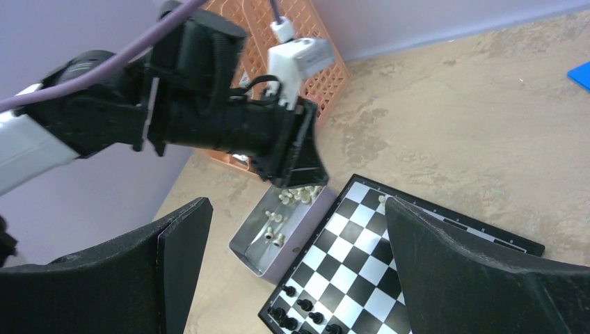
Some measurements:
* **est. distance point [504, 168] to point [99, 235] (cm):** 91.5
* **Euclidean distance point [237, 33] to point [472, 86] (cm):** 45.7
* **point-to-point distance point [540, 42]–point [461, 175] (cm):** 28.3
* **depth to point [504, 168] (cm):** 41.9
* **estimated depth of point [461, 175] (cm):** 44.5
